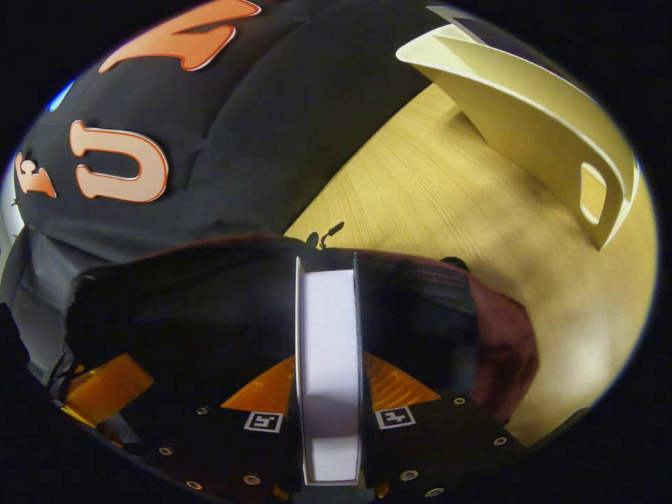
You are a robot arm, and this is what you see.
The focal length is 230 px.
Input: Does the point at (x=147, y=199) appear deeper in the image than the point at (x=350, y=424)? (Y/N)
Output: Y
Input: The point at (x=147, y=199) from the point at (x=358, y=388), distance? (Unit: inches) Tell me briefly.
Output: 23.0 inches
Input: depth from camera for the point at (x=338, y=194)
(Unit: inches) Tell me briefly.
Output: I'd say 18.9 inches.
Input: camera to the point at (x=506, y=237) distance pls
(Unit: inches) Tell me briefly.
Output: I'd estimate 7.7 inches.
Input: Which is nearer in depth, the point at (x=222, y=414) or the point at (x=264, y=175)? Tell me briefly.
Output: That would be the point at (x=222, y=414).
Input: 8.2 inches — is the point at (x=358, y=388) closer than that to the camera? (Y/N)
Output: Y
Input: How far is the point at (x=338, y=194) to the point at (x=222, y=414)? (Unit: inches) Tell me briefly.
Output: About 18.9 inches, straight-line.
